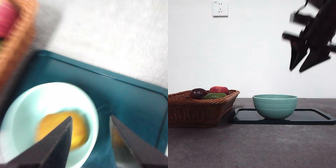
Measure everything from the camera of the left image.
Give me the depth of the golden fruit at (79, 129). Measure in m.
Somewhere near 0.216 meters.
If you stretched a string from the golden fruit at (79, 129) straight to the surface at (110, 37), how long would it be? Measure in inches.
7.1 inches or so.
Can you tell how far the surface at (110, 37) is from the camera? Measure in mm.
Depth: 297 millimeters.
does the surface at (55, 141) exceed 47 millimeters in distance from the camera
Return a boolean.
True
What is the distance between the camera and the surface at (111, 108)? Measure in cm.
About 25.1 centimeters from the camera.
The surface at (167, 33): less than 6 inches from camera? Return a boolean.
False
